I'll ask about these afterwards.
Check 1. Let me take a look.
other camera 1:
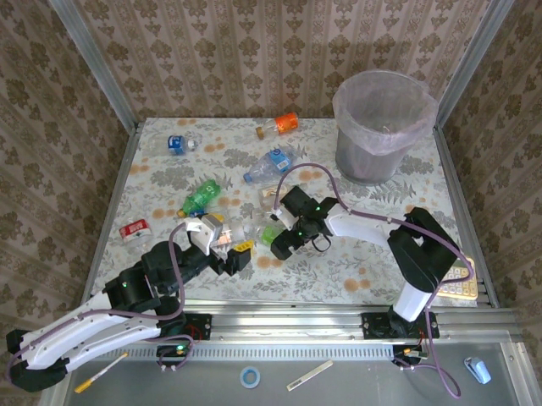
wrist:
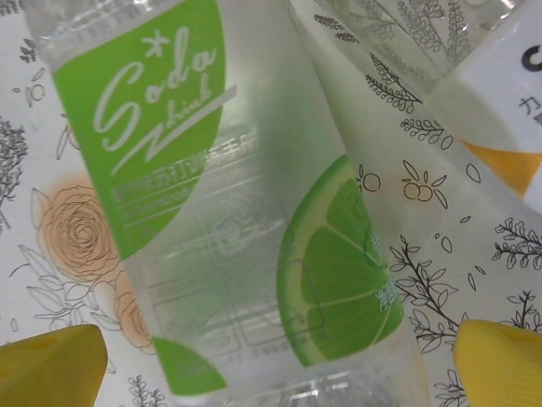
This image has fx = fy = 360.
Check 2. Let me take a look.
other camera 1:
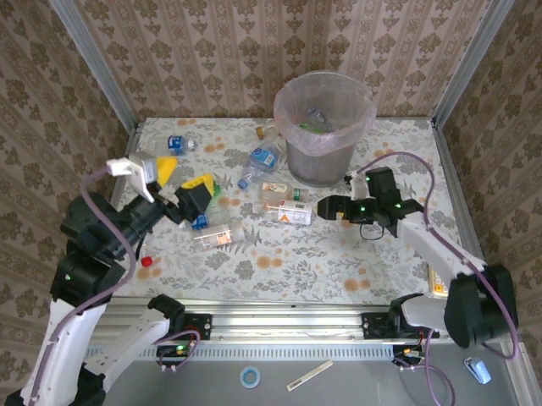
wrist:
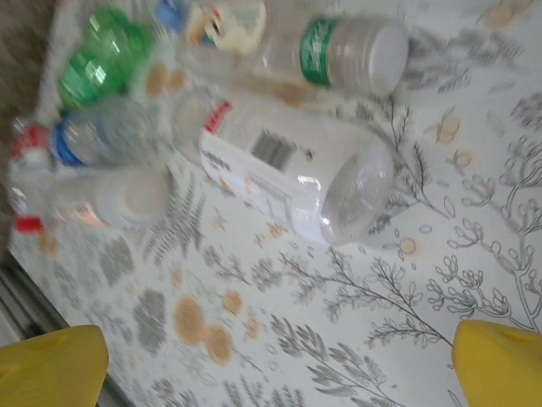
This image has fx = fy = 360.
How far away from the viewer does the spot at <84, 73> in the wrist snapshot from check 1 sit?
It's 7.0 centimeters away.
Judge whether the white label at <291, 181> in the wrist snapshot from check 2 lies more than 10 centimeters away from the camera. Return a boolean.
true
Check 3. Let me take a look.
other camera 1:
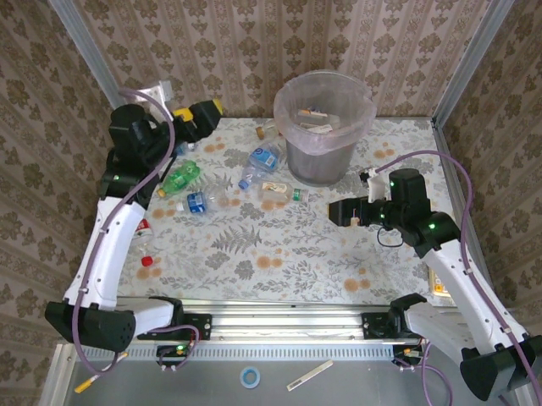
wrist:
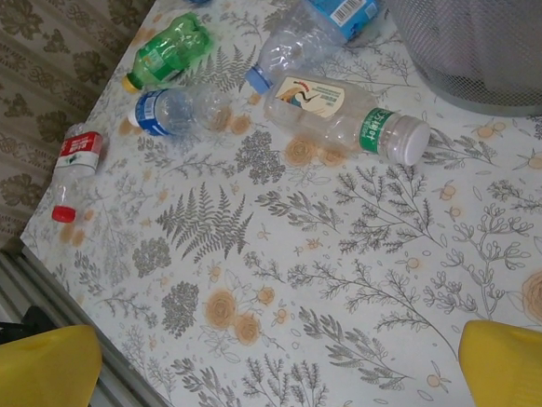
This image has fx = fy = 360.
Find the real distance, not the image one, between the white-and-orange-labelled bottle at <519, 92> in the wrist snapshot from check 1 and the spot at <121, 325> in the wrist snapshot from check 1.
My estimate is 14.6 centimeters.
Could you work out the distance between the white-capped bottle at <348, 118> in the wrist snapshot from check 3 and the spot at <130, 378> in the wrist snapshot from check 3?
~37.9 centimeters
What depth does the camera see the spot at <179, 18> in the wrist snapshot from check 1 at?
Approximately 6.5 centimeters.
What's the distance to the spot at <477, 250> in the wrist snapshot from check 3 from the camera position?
Roughly 28.1 centimeters.
